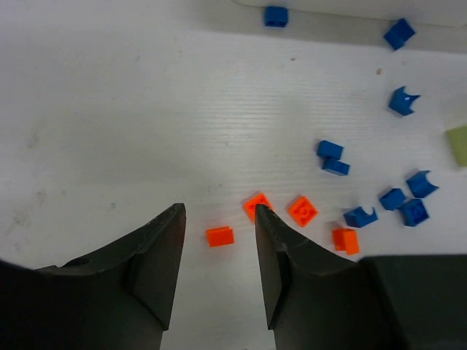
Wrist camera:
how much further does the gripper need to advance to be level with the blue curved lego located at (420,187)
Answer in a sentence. In the pointing direction, the distance still to close between the jaws and the blue curved lego located at (420,187) is 4.9 centimetres.
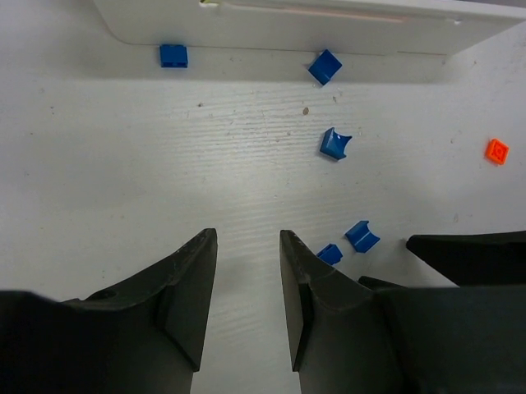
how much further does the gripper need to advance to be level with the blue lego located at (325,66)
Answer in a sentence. In the pointing direction, the distance still to close between the jaws and the blue lego located at (325,66) is 12.9 centimetres.
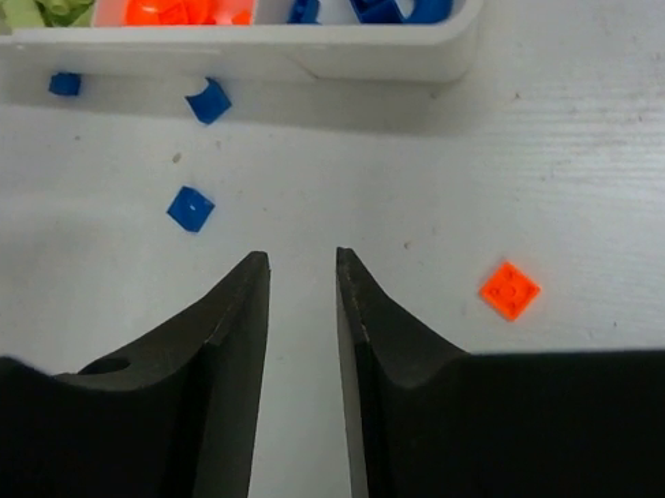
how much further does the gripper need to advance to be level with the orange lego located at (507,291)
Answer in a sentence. In the pointing direction, the distance still to close between the jaws and the orange lego located at (507,291) is 2.0 centimetres.
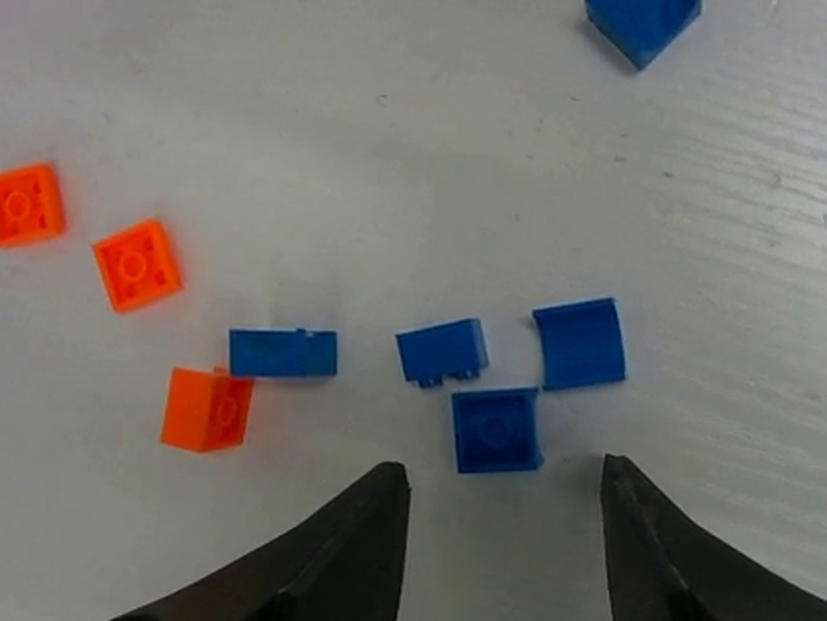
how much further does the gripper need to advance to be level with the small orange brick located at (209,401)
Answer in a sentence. In the pointing direction, the distance still to close between the jaws and the small orange brick located at (209,401) is 1.4 centimetres.
